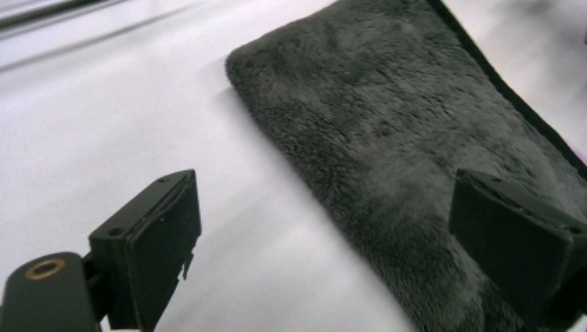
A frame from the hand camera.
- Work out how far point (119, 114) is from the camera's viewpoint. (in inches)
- The depth of point (119, 114) is 6.1 inches.
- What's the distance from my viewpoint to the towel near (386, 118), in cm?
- In camera coordinates, the towel near (386, 118) has a depth of 16.3 centimetres.
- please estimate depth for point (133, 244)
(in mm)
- From where the picture was taken, point (133, 244) is about 60 millimetres away.
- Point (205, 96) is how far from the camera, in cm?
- Point (205, 96) sits 16.8 centimetres from the camera.
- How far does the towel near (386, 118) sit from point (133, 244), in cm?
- The 3D distance between point (133, 244) and the towel near (386, 118) comes to 13.8 centimetres.
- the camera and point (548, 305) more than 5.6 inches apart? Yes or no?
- No.
